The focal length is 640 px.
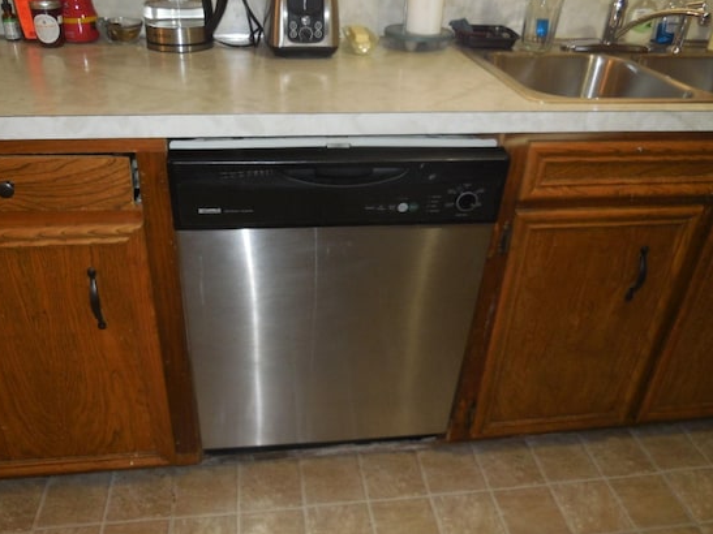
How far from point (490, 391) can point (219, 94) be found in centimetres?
93

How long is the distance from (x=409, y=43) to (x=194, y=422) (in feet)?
3.52

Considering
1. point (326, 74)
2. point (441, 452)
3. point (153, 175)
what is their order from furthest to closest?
point (441, 452) > point (326, 74) > point (153, 175)

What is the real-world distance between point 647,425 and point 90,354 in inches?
58.0

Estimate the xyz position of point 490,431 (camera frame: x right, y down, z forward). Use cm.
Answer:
(34, 42, 163)

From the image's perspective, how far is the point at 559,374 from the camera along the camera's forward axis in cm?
156

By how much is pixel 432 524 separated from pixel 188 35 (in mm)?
1293

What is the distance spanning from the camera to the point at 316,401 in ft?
4.96

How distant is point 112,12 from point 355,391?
3.72 ft

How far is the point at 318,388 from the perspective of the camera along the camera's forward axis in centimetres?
149

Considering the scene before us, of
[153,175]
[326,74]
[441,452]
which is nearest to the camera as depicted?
[153,175]

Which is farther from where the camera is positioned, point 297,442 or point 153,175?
point 297,442

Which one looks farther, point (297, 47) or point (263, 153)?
point (297, 47)

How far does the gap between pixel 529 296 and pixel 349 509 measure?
663 mm

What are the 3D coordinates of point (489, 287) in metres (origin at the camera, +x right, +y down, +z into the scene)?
(0.29, 0.04, 1.41)

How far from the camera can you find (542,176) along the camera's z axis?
1283 mm

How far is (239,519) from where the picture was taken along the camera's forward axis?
4.88ft

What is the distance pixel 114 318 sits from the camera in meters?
1.27

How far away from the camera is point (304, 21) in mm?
1451

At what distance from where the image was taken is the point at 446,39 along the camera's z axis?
164cm

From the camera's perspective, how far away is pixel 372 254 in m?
1.29

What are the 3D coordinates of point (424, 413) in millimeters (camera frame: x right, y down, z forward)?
(169, 366, 1596)

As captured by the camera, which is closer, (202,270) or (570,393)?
(202,270)
